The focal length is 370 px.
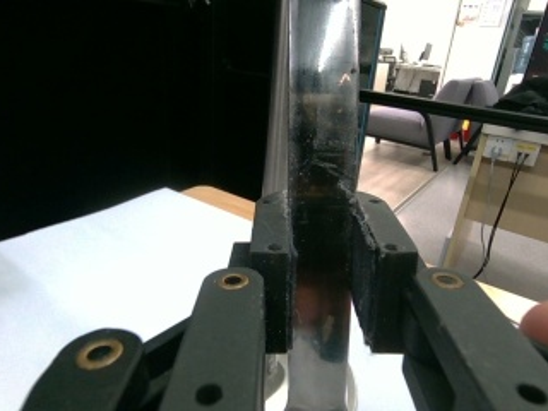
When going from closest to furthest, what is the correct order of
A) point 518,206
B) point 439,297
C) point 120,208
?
point 439,297, point 120,208, point 518,206

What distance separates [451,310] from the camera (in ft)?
0.204

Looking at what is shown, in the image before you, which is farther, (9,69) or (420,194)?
(420,194)

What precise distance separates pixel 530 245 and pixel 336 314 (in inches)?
98.21

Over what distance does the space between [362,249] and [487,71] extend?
477.4cm

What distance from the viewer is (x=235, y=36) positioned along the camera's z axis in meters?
1.461

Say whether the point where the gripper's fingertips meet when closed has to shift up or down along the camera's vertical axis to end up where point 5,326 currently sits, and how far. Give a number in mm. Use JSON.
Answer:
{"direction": "down", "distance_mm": 102}

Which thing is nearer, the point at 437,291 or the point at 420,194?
the point at 437,291

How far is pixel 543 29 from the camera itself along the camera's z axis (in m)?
1.457

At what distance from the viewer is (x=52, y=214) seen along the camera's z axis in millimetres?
1176

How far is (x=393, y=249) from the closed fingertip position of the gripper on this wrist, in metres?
0.037

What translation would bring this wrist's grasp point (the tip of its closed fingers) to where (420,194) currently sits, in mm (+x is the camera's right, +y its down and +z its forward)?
(1089, -92, 2638)

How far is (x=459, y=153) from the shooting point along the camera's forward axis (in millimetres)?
3563

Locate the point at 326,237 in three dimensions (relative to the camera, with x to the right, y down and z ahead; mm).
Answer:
(12, 7, 86)

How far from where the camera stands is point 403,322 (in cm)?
7.7

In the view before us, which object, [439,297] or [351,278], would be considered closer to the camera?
[439,297]

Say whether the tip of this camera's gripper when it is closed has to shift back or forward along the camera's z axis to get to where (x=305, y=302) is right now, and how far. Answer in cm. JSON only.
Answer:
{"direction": "back", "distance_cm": 2.4}

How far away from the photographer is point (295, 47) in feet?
0.256

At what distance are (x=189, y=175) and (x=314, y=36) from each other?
1597mm

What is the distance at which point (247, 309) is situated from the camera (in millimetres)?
65

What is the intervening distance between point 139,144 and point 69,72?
0.342 meters

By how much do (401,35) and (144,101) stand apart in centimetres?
374.1

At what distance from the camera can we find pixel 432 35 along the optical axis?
159.08 inches

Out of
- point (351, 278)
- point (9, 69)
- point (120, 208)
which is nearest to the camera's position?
point (351, 278)

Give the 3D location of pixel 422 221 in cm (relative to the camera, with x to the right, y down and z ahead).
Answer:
(92.9, 10.2, 228.9)

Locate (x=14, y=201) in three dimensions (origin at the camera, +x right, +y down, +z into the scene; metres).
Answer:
(-0.732, -0.012, 1.071)

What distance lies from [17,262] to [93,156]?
0.879m
